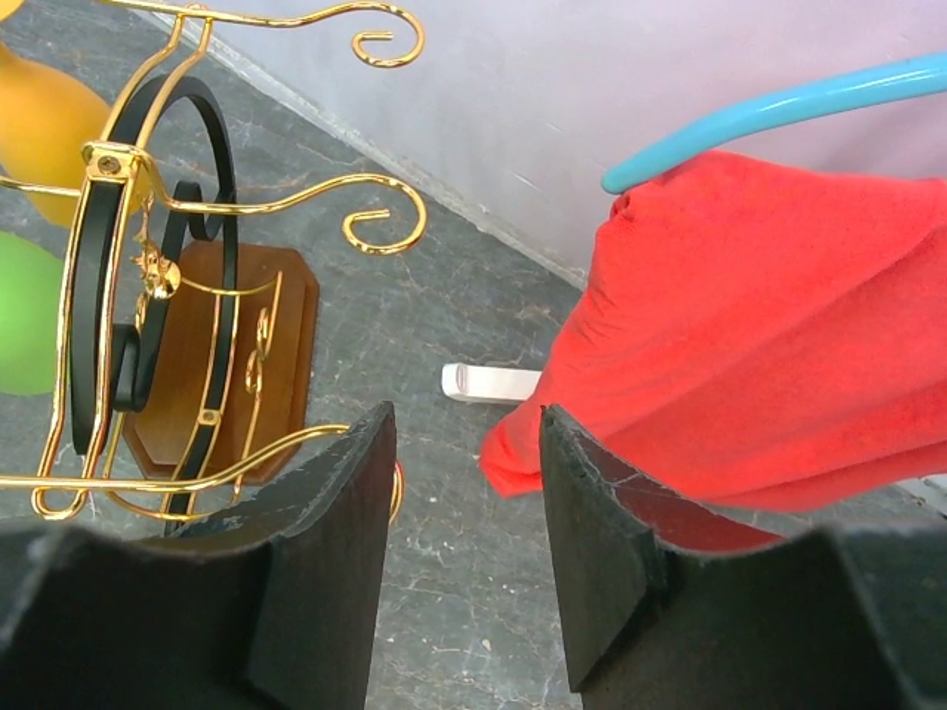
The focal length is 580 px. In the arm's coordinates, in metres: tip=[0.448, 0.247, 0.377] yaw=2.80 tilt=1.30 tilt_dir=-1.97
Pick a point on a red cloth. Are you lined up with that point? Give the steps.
Red cloth: pixel (750, 346)
Where the gripper would land, going straight down: (373, 546)
Gap right in the picture ≈ 0.138 m
Gap up in the picture ≈ 0.060 m
Picture right, in the arm's axes = (cos(yaw), sin(yaw)) = (cos(2.80), sin(2.80)) = (-0.942, 0.335)
Picture up, in the arm's axes = (-sin(yaw), cos(yaw)) = (-0.335, -0.942)
Move = gap right × picture right + gap up × picture up = 0.138 × (-0.942, 0.335) + 0.060 × (-0.335, -0.942) = (-0.150, -0.010) m
New position = tip + move = (0.448, 0.247) + (-0.150, -0.010) = (0.298, 0.237) m
Length of the move = √((-0.150)² + (-0.010)²) = 0.150 m
Lined up (within 0.02 m)? 0.150 ≥ 0.02, so no
